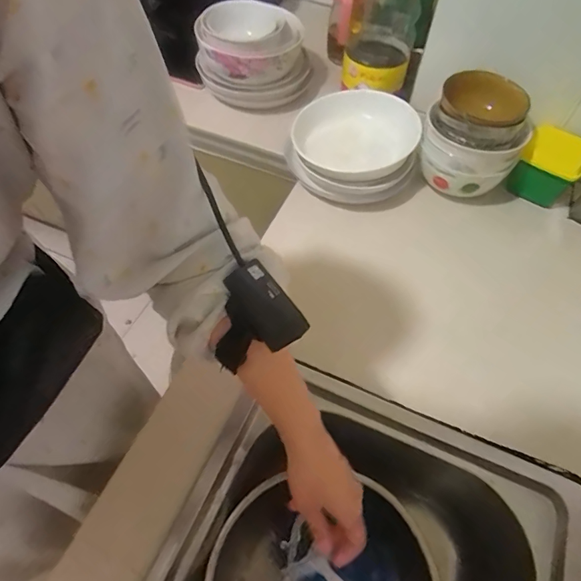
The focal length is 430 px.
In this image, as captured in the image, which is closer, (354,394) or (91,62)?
(91,62)

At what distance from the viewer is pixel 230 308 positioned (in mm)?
343

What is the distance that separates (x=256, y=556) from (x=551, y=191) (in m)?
0.69

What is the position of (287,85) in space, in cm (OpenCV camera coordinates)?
(-0.6, -37.8, 79.4)

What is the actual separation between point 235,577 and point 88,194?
1.770 feet

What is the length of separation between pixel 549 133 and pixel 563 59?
10.2 centimetres

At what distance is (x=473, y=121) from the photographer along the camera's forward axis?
0.61 metres

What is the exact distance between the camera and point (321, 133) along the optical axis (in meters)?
0.71

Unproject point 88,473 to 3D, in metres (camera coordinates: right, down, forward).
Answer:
(-0.229, 0.208, 0.490)

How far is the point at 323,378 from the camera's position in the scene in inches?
21.36

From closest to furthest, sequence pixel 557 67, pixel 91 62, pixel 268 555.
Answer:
pixel 91 62 < pixel 268 555 < pixel 557 67

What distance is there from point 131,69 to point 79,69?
36 mm

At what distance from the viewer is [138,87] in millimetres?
247

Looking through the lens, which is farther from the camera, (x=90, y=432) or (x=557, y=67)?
(x=557, y=67)

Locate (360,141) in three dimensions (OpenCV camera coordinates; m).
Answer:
(0.116, -0.245, 0.712)

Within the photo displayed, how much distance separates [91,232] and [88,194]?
32mm

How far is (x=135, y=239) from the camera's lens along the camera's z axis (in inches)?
12.47

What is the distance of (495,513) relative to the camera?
1.615 feet

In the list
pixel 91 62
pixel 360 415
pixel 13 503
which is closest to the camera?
pixel 91 62

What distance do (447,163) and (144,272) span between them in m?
0.49

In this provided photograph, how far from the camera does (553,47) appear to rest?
2.079 feet

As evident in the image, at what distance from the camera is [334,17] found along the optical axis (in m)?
0.85
